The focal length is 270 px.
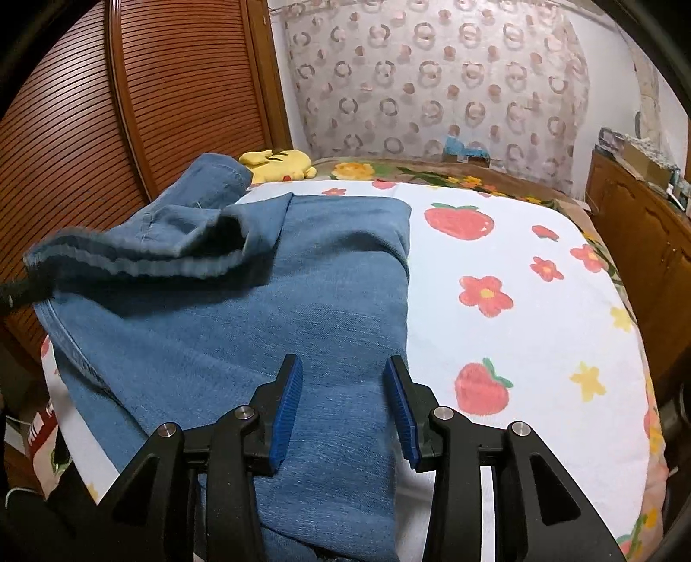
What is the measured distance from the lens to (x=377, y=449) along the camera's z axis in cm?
9.7

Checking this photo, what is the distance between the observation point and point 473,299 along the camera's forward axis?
0.184 m

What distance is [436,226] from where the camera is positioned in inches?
10.20

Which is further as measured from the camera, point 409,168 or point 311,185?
point 409,168

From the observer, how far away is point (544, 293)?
17.8 cm

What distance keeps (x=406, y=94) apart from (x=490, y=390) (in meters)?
1.915

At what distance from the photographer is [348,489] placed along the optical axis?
3.48 inches

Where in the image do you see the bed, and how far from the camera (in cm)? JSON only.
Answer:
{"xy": [518, 303], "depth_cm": 17.5}

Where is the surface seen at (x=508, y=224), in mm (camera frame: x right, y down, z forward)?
(178, -80, 255)

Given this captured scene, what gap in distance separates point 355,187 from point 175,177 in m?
0.838

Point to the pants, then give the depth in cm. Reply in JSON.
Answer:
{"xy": [268, 329], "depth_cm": 15.2}

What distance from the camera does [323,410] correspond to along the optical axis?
111 millimetres

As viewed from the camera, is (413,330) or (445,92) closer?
(413,330)

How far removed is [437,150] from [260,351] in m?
1.890

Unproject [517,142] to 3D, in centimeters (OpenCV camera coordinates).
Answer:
(108.7, -97.6, 126.3)

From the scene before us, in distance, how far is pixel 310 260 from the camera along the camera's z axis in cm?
19.2

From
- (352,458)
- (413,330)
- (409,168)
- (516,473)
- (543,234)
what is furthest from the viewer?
(409,168)

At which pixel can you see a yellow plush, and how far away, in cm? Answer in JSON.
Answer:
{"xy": [281, 163], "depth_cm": 104.4}

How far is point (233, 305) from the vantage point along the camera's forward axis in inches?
6.88

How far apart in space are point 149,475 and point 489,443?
0.334 ft
